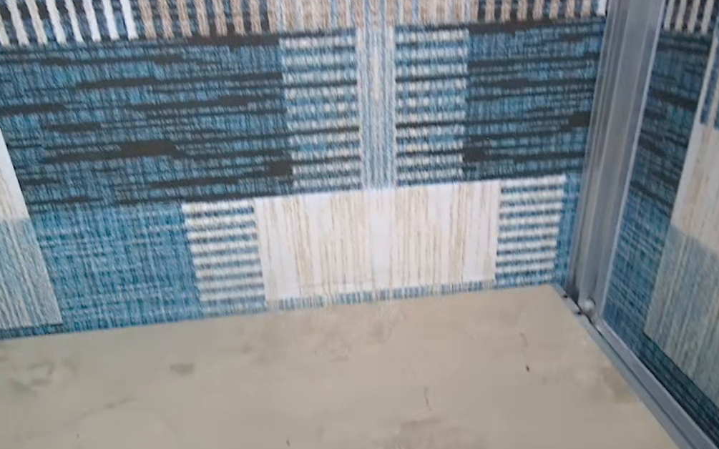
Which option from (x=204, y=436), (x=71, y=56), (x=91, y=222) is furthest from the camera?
(x=91, y=222)

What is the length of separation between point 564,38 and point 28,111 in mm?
489

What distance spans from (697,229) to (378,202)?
28.0cm

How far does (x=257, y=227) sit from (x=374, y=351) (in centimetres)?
16.9

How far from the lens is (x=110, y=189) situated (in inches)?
18.40

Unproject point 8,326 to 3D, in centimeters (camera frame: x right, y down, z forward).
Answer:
(-36.2, 9.9, 50.6)

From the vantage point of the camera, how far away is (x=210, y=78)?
0.439m

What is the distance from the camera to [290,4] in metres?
0.422

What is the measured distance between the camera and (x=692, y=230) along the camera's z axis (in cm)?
39.5

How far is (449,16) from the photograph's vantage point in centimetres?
43.7

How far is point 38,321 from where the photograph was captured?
0.507m

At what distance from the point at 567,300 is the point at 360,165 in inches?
10.20

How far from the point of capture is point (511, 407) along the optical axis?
368 millimetres

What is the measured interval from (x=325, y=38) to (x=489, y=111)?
0.556 ft

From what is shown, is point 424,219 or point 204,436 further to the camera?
point 424,219

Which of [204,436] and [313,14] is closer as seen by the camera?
[204,436]

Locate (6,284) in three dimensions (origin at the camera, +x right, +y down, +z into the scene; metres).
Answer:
(-0.352, 0.057, 0.491)

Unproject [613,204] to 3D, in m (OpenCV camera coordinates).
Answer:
(0.259, -0.019, 0.485)

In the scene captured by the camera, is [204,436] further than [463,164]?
No

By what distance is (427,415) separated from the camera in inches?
14.42

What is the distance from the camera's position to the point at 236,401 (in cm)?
38.8

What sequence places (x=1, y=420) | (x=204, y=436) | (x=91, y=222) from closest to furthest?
(x=204, y=436) < (x=1, y=420) < (x=91, y=222)

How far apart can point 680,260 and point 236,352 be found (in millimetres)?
399
